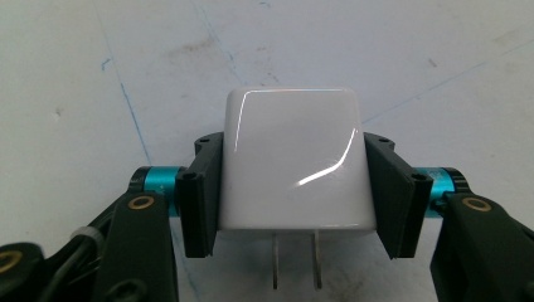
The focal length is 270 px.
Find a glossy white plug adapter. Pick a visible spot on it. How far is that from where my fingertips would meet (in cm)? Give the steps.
Where the fingertips would meet: pixel (290, 169), depth ≈ 11.4 cm
Glossy white plug adapter: pixel (295, 185), depth ≈ 7.7 cm
Forward = object depth - fingertip depth = 7.7 - 11.4 = -3.7 cm
Right of the fingertips ≈ -0.2 cm
Down from the fingertips ≈ 0.2 cm
Straight-line distance = √(forward² + right² + down²) = √((-3.7)² + (-0.2)² + 0.2²) = 3.7 cm
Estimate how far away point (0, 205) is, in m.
0.117
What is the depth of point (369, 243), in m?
0.102
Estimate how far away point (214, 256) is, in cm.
10.3
